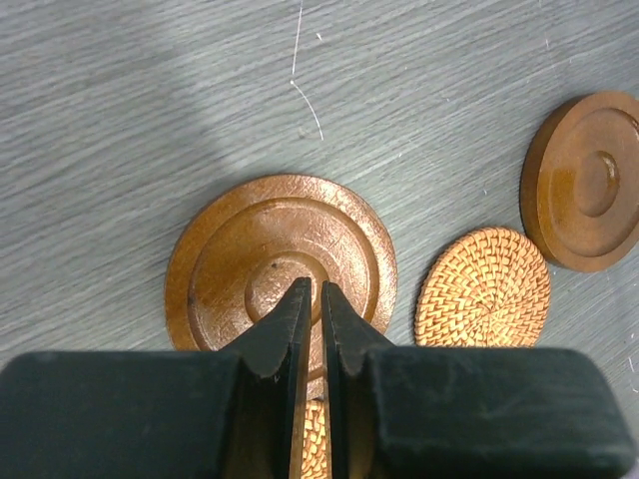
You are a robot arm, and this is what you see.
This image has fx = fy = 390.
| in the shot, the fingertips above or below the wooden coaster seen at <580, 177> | below |
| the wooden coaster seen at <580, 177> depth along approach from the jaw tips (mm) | 97 |
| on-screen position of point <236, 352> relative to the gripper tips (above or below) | below |
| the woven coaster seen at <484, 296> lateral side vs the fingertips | right |
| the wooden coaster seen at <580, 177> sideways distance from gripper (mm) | 159 right |
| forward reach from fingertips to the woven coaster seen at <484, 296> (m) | 0.04 |
